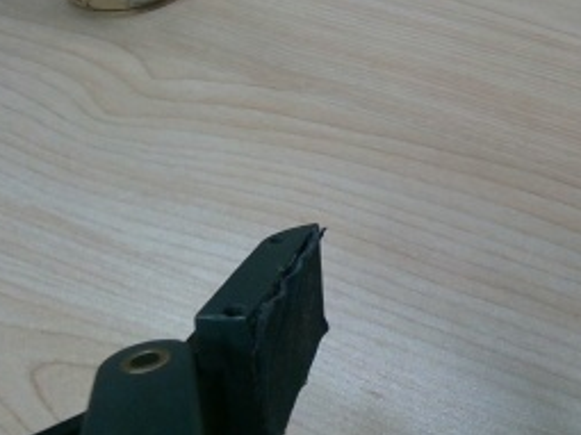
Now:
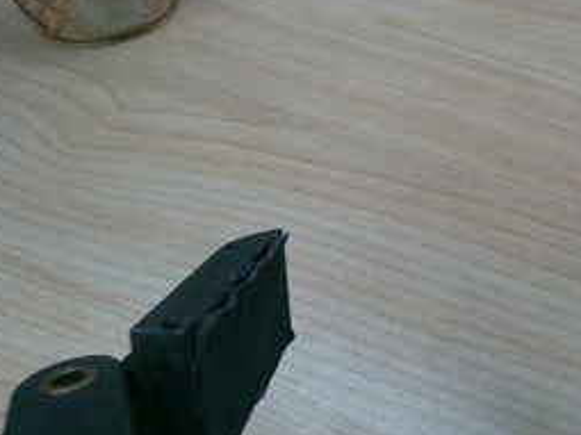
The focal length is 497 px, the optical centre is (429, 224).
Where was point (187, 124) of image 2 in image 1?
[216, 90]
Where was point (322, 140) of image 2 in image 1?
[347, 104]
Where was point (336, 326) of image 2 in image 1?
[363, 283]
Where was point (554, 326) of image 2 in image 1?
[577, 284]
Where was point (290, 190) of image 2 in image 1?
[317, 153]
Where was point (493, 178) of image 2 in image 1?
[517, 140]
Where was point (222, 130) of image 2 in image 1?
[249, 96]
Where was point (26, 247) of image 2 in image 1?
[69, 209]
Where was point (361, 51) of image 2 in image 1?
[384, 15]
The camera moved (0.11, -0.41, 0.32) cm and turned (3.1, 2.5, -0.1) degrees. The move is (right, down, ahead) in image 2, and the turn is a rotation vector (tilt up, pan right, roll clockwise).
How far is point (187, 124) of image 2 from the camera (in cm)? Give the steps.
In image 1: (216, 90)
Lens distortion: small
With the camera's turn undone = (216, 90) rotated by (-3.1, -2.5, 0.1) degrees = (193, 116)
Parallax in y = 116 - 124 = -8 px, too small to triangulate
Depth by eye ~ 20.5 cm
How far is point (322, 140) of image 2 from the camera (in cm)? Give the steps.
In image 1: (347, 104)
Lens distortion: small
With the camera's turn undone = (347, 104) rotated by (-3.1, -2.5, 0.1) degrees = (326, 131)
Parallax in y = 131 - 140 = -9 px, too small to triangulate
Depth by eye ~ 20.0 cm
